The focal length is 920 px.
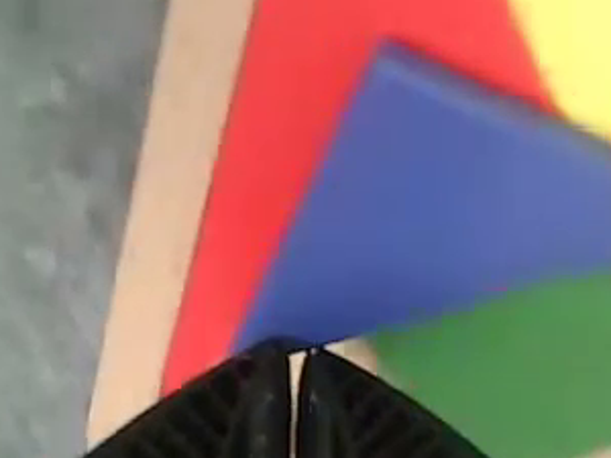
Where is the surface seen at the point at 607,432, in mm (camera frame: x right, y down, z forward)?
(45, 30, 137)

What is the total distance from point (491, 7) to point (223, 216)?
0.044 metres

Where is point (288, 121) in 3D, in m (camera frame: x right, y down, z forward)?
(-0.002, -0.014, 0.117)

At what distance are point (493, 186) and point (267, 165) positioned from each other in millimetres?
29

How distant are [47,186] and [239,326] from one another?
0.034 meters

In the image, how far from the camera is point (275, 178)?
0.121m

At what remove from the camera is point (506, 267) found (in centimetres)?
12.3

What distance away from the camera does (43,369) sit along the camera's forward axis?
0.152m

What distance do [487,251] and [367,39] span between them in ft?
0.107

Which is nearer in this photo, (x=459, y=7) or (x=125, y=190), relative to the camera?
(x=459, y=7)

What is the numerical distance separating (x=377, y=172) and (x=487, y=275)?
0.022 meters

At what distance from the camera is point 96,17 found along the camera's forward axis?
0.392 ft

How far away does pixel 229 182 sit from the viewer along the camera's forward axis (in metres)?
0.122

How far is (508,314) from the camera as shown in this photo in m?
0.128

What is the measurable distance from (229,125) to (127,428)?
3.9cm

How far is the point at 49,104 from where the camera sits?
0.416 ft

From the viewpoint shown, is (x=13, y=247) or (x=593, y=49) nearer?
(x=593, y=49)

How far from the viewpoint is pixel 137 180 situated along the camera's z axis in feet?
0.397

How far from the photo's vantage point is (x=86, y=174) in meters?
0.132

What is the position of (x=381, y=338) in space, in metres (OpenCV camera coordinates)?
(0.011, 0.016, 0.133)

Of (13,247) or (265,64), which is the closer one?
(265,64)
